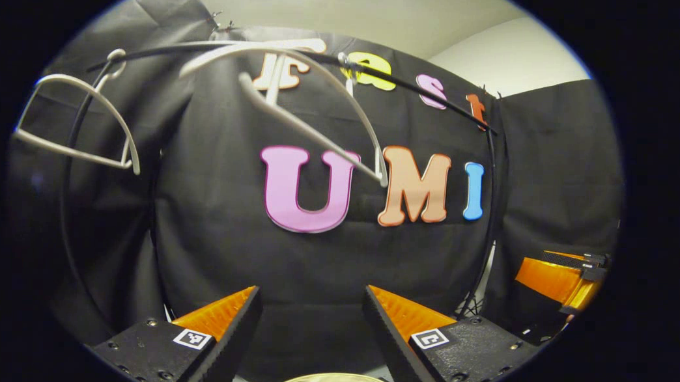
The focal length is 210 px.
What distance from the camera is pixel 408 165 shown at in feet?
2.135

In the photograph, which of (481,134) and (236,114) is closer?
(236,114)

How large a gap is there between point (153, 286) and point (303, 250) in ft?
1.576

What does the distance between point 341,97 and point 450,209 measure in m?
0.609

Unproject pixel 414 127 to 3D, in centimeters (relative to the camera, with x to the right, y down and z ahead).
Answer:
(28.3, -26.3, 70.8)

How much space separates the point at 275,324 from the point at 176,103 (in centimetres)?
86.4

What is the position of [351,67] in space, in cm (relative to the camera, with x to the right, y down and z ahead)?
(2.2, -19.6, 24.4)

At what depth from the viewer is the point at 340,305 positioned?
61.3 centimetres

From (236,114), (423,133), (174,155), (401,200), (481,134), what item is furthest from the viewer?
(481,134)

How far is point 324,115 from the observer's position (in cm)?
61.4

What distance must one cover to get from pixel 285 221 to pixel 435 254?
0.579 meters

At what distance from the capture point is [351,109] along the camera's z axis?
2.095ft

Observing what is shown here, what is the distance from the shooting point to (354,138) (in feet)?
2.040

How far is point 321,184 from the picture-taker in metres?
0.601

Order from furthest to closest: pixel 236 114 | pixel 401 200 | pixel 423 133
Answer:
pixel 423 133 > pixel 401 200 > pixel 236 114

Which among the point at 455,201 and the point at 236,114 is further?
the point at 455,201

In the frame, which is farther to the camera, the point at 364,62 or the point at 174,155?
the point at 364,62

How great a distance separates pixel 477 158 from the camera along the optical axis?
2.603 ft

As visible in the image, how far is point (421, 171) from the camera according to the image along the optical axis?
68.0 cm

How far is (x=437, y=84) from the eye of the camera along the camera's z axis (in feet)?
2.686

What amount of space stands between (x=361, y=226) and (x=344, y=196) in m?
0.117

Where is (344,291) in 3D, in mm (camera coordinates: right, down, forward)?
(23, 378, 615)

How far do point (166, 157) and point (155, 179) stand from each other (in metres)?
0.078
